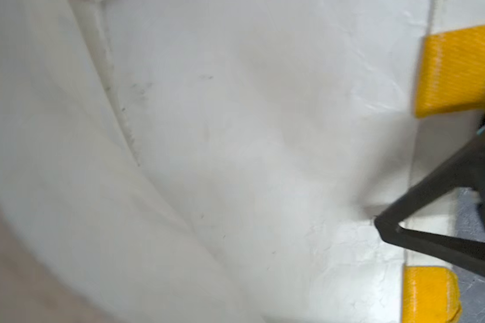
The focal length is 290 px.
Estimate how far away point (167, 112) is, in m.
0.186
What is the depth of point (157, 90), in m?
0.185
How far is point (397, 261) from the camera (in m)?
0.189
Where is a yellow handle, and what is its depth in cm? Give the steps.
Location: (459, 74)
Endpoints: (458, 29), (469, 109)
Size in pixels = sqrt((469 - 458)^2 + (109 - 29)^2) = 81 px
Real size ≈ 3.7 cm
Distance from the camera = focal length * real size / size in pixels = 290 * 3.7 / 81 = 13.2 cm
